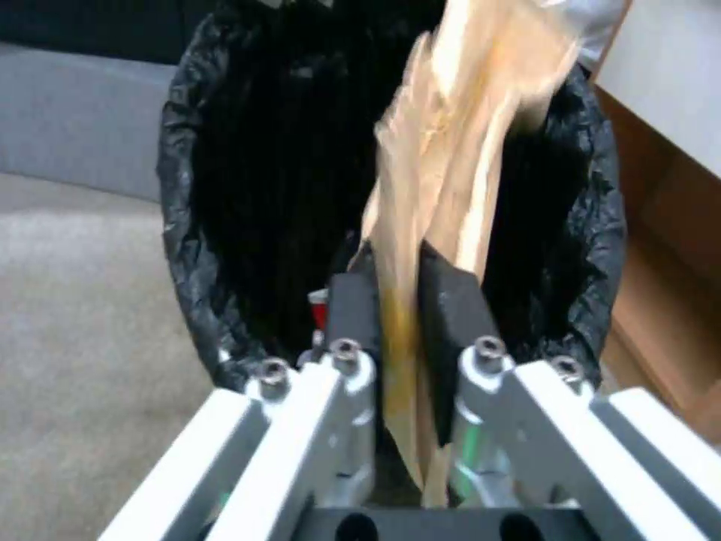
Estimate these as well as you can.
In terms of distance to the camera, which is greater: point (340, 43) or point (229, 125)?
point (340, 43)
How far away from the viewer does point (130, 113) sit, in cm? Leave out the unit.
55.0
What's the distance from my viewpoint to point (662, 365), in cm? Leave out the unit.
56.8
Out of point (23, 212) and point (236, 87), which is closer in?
point (236, 87)
